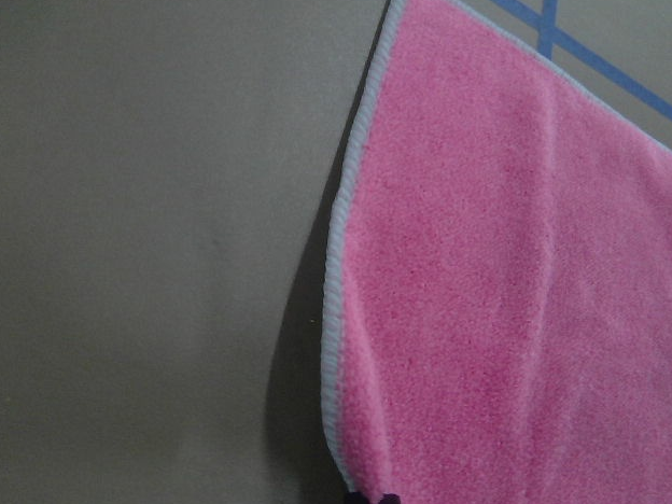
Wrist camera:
Query: What's the depth of the point at (212, 91) in this frame in cm? No need to be exact. Write numbers in words.
Result: eighteen centimetres
Query: What's the camera depth reading for the point at (348, 192) in cm? No need to be exact. Write numbers in words.
Result: nineteen centimetres
Query: how far away is the point at (528, 27) from the camera in this shot
In cm, please. No need to be exact. Write numbers in words.
Result: twenty-five centimetres
Query: Could you tell me how far apart the point at (212, 91) and the point at (175, 243) really are in cm? No need to be exact. Write numbers in words.
Result: six centimetres
Query: Guess how far the point at (175, 243) is from the lens. In cm, please. No need to be exact. Write numbers in words.
Result: sixteen centimetres
Query: Tell me the distance from the viewpoint to the point at (562, 240). In cm, please. No need to be exact. Write numbers in words.
Result: twenty-three centimetres
Query: For this image, determine the depth of the point at (606, 87). In cm, please. No need to be exact. Write numbers in words.
Result: twenty-seven centimetres
Query: what depth is the point at (588, 290) at
In cm, please. No need to be exact. Write numbers in words.
Result: twenty-four centimetres
